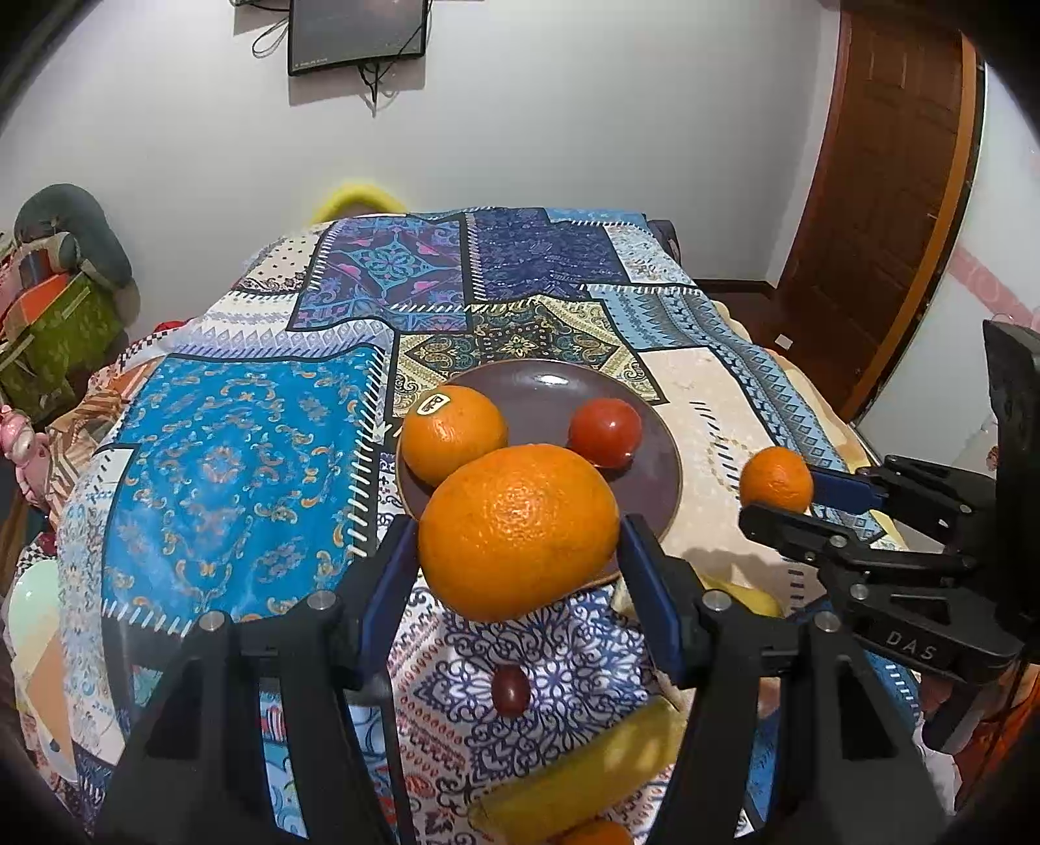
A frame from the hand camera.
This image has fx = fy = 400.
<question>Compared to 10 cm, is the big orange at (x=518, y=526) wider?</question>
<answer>no</answer>
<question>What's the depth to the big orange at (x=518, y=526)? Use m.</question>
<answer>It's about 0.097 m away.</answer>
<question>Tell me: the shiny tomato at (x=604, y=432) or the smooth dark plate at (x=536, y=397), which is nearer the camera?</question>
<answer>The shiny tomato, by the look of it.</answer>
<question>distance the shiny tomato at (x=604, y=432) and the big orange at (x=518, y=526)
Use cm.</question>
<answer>Straight line: 16.7 cm.</answer>
